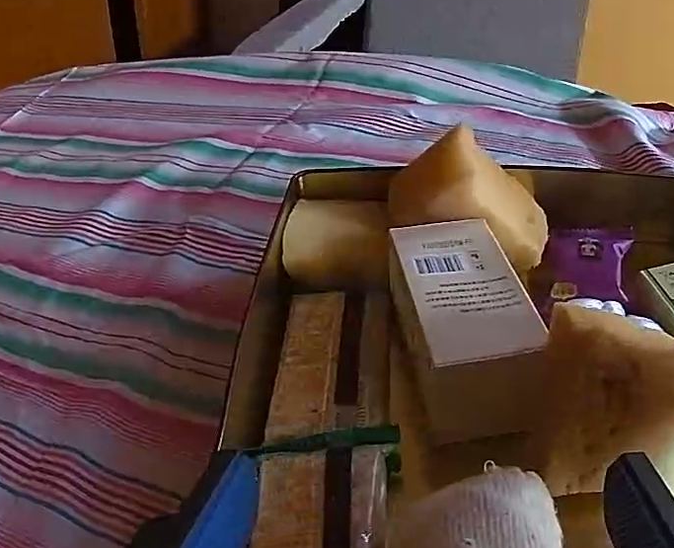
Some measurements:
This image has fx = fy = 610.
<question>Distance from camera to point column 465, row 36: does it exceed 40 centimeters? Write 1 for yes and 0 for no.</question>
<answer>1</answer>
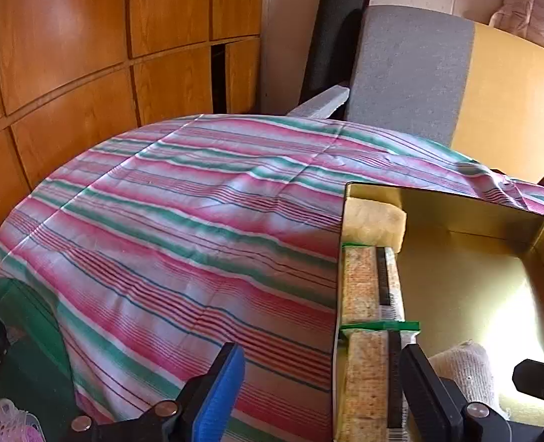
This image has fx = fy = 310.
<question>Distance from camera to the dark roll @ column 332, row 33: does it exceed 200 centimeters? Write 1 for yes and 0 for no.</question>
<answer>0</answer>
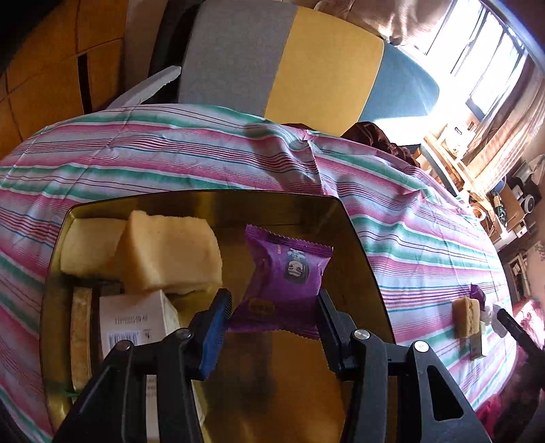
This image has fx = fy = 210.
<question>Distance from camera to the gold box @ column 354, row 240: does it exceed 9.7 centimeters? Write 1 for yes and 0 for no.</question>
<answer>1</answer>
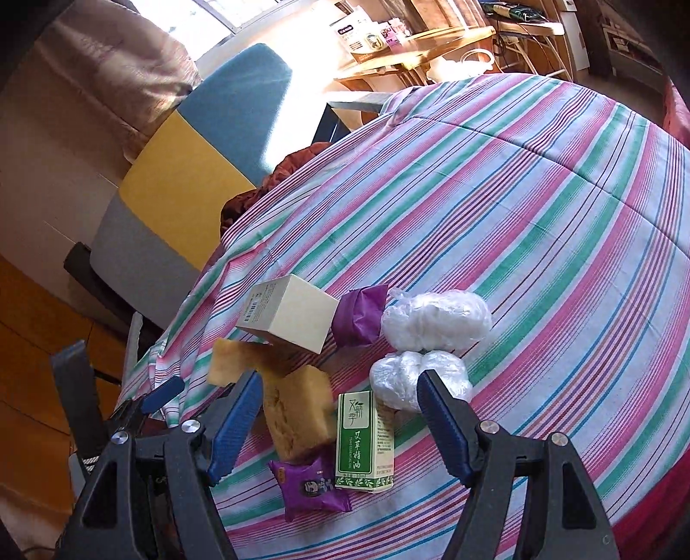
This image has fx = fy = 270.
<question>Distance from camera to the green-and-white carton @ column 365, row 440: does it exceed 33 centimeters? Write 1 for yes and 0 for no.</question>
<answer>0</answer>
